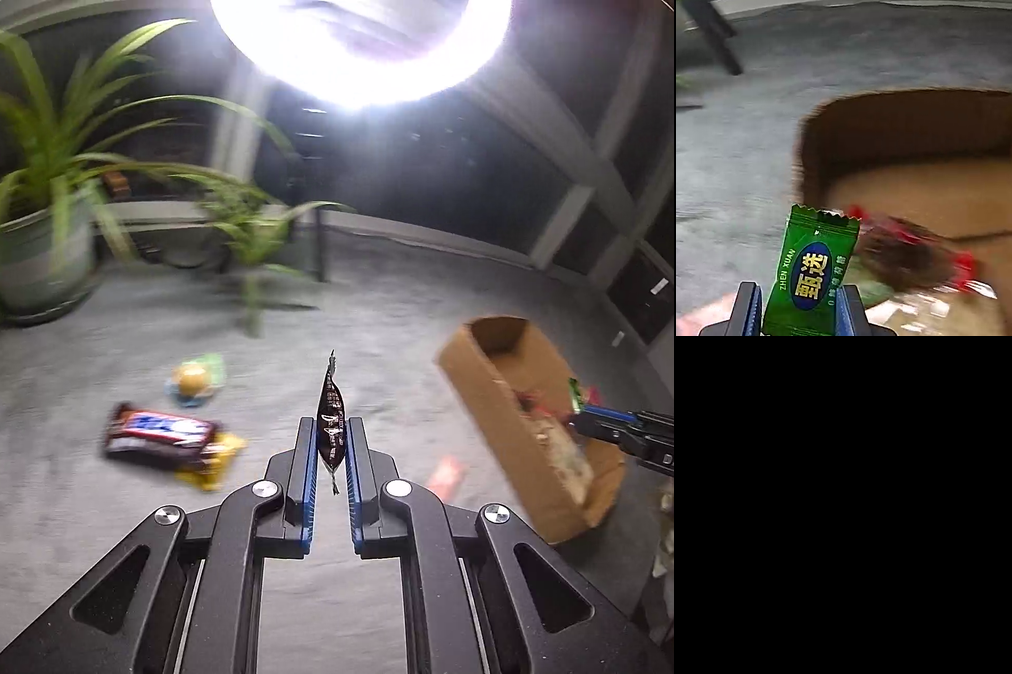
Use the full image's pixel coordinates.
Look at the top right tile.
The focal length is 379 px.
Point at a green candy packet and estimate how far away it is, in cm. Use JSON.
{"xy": [814, 277], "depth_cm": 12.4}
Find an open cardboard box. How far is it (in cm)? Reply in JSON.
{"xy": [920, 131], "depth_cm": 26.6}
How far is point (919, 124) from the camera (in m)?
0.262
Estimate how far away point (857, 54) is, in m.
0.382
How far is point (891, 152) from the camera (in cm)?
28.2
